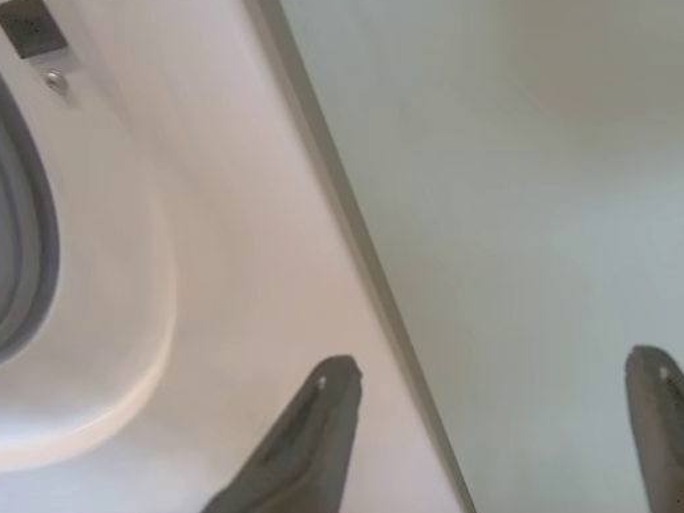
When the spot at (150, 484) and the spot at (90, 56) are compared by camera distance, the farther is the spot at (150, 484).
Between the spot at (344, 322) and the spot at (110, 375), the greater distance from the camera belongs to the spot at (110, 375).
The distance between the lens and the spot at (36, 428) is 19.2 inches.
